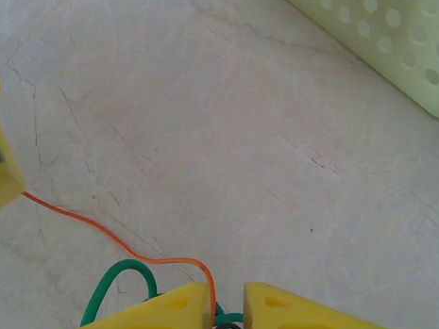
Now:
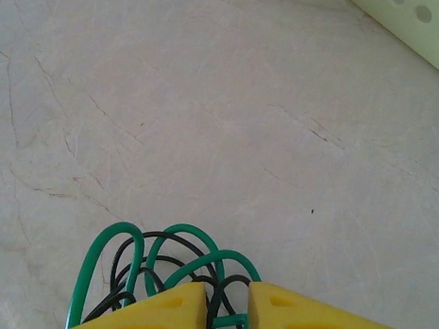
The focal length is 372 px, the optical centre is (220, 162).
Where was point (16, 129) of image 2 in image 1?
[40, 150]
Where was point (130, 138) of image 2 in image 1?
[146, 161]
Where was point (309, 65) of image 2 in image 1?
[308, 100]
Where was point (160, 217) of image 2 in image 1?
[172, 234]
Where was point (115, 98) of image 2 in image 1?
[132, 125]
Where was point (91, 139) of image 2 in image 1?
[109, 161]
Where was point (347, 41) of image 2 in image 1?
[342, 81]
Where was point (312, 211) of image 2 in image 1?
[311, 230]
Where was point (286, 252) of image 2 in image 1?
[288, 266]
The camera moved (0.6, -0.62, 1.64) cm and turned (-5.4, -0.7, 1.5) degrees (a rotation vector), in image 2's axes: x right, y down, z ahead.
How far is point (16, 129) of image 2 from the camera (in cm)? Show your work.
Same point in image 1: (40, 150)
Lens distortion: small
Without the rotation = (40, 150) rotated by (5.4, 0.7, -1.5) degrees = (44, 120)
Parallax in x = 44 - 16 = 28 px
Pixels from centre = 44 - 220 = -176 px
Depth = (focal length × move right - pixels from centre × move ahead) / parallax = (372 × 0.6 - (-176) × 1.64) / 28 = (223.2 - (-288.64)) / 28 = 511.84 / 28 = 18.3 cm
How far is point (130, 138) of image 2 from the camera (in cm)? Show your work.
Same point in image 1: (146, 161)
Lens distortion: small
Without the rotation = (146, 161) rotated by (5.4, 0.7, -1.5) degrees = (150, 128)
Parallax in x = 150 - 130 = 20 px
Pixels from centre = 150 - 220 = -70 px
Depth = (focal length × move right - pixels from centre × move ahead) / parallax = (372 × 0.6 - (-70) × 1.64) / 20 = (223.2 - (-114.8)) / 20 = 338 / 20 = 16.9 cm
